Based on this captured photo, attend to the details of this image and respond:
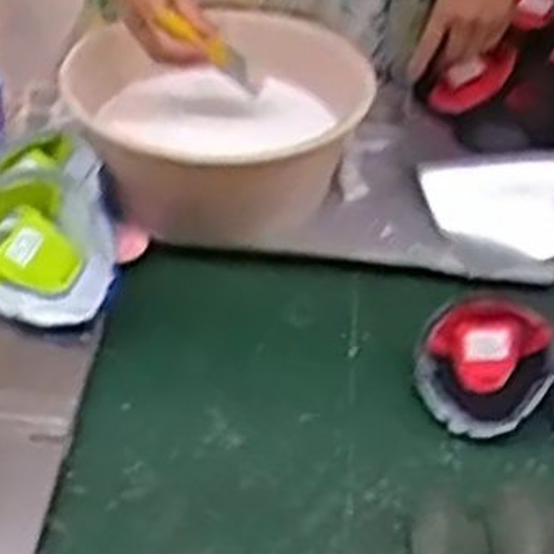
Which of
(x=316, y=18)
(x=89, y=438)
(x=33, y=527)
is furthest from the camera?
(x=316, y=18)

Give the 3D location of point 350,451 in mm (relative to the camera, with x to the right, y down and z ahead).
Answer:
(63, 149, 1056)

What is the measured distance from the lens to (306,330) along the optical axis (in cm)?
118.1

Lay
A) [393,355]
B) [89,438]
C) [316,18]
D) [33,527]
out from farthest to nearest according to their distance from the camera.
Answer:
[316,18] → [393,355] → [89,438] → [33,527]

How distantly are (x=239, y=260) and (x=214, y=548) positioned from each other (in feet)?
1.18

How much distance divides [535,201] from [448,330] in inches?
7.88

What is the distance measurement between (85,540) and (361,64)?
23.94 inches

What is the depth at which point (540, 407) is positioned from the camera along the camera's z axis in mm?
1076

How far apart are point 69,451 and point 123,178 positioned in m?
0.29

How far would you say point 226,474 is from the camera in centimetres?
102.2

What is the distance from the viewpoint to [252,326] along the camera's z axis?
1173mm

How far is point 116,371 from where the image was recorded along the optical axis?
109.4 centimetres

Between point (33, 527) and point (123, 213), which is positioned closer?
point (33, 527)

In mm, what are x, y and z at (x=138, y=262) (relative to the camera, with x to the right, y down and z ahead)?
(-135, -14, 1205)

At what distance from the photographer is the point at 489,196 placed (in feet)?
4.13

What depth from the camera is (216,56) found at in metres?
1.26

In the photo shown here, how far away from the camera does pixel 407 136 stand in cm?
141.3

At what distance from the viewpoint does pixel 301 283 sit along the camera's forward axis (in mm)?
1222

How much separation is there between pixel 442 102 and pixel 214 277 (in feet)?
1.35

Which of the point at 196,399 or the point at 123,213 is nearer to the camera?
the point at 196,399

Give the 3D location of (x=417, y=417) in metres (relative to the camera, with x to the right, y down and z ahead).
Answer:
(0.124, 0.124, 1.099)

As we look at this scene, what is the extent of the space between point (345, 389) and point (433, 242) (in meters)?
0.21

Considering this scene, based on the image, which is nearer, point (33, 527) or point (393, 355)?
point (33, 527)
